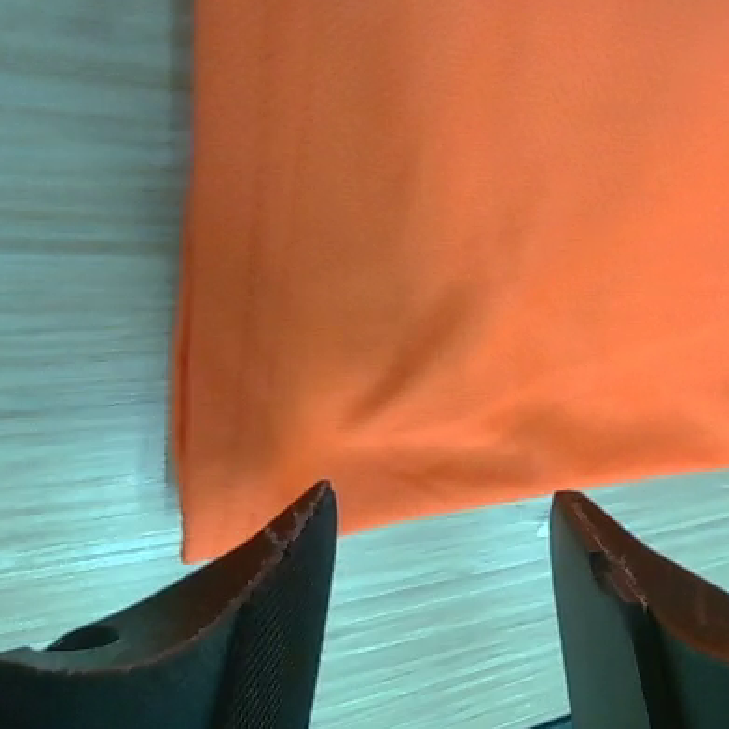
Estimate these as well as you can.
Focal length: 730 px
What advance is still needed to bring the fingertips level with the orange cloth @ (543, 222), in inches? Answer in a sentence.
The fingertips would draw level with the orange cloth @ (543, 222) after a forward move of 2.1 in.

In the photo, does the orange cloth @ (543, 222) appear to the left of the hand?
no

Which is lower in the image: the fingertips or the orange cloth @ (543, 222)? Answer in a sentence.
The fingertips are lower in the image.

